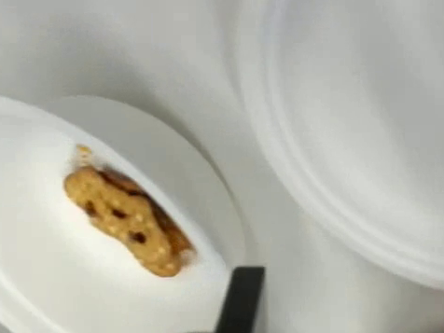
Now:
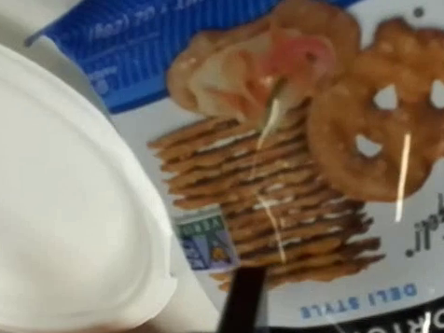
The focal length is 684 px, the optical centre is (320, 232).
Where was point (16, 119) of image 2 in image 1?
out of view
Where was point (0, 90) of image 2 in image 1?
out of view
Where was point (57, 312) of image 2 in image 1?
out of view
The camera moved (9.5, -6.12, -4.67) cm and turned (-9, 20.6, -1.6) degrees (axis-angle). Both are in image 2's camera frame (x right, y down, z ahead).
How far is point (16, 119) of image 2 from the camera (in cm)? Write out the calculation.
Same point in image 1: out of view, so can't triangulate
Estimated depth ≈ 22.3 cm
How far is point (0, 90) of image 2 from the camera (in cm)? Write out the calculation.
Same point in image 1: out of view, so can't triangulate
Estimated depth ≈ 21.4 cm
